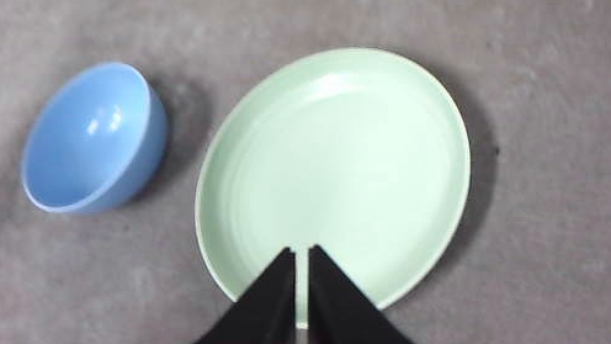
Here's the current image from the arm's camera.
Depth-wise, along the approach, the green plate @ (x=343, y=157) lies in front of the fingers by 26.0cm.
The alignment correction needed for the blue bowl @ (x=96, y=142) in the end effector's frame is 19.1cm left and 12.7cm down.
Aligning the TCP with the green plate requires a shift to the right.
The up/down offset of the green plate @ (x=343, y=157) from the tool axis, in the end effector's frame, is 8.9cm down.
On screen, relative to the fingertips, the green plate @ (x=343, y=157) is higher.
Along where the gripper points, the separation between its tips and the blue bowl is 38.0cm.
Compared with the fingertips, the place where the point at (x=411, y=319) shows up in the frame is lower.
